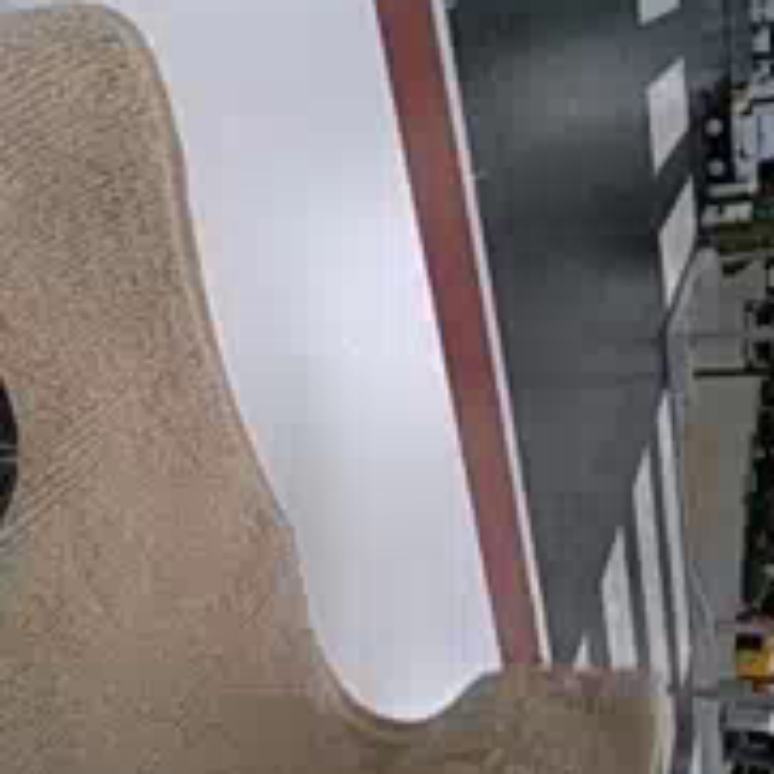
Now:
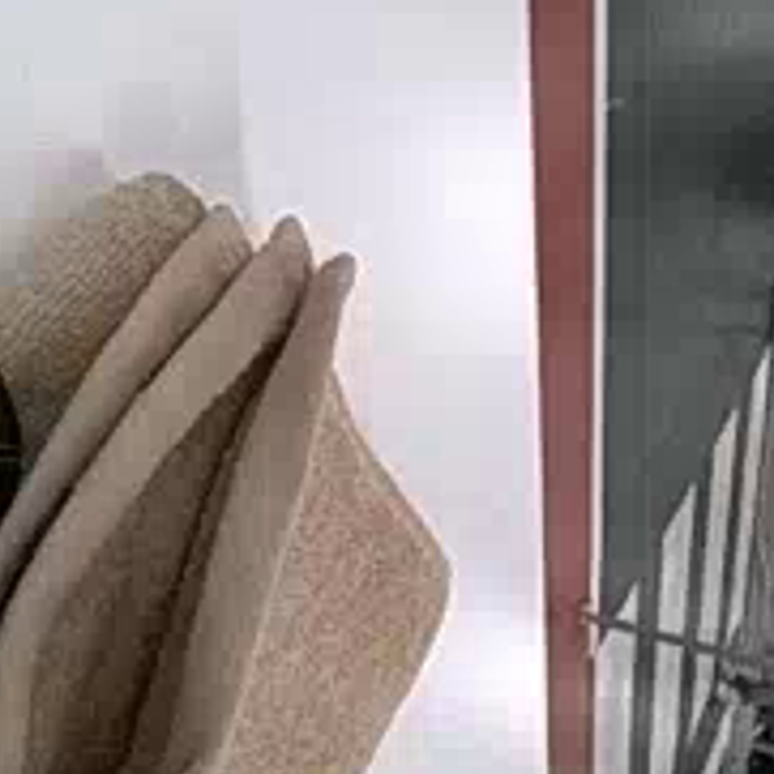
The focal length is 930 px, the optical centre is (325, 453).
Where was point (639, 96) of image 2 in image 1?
[502, 170]
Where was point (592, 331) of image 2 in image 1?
[498, 393]
